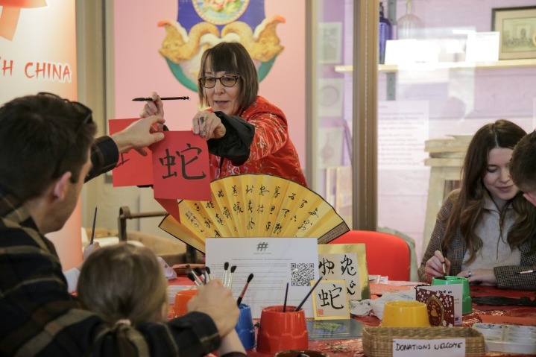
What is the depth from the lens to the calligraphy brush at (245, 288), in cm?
344.0
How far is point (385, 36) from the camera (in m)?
6.196
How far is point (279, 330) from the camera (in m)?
3.444
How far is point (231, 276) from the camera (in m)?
3.625
